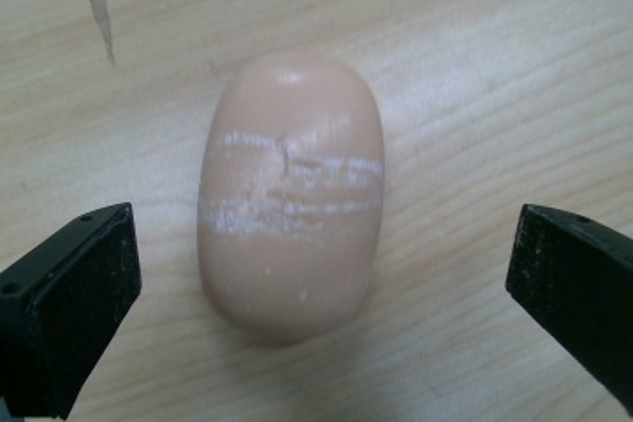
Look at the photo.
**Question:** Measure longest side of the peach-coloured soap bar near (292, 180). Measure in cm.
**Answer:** 9.2 cm

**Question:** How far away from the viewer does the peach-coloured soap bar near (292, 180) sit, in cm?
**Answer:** 11.1 cm

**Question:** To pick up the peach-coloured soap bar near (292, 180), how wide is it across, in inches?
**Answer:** 2.1 in

